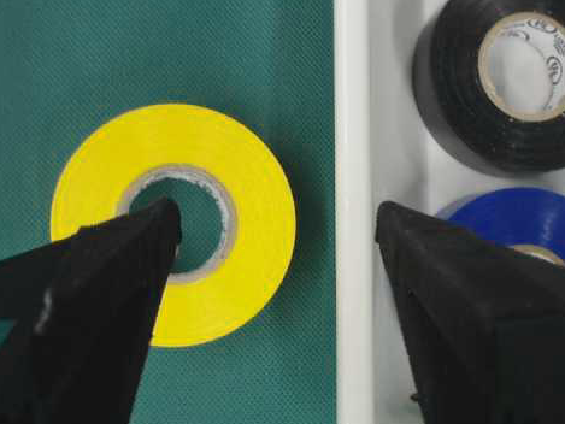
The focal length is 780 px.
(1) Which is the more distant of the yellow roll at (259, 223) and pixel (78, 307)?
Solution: yellow roll at (259, 223)
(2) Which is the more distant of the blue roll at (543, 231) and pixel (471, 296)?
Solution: blue roll at (543, 231)
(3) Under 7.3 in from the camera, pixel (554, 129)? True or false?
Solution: False
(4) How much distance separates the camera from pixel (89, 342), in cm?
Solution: 10.4
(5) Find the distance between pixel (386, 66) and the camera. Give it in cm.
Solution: 27.1
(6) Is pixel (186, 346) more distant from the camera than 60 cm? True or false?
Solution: False
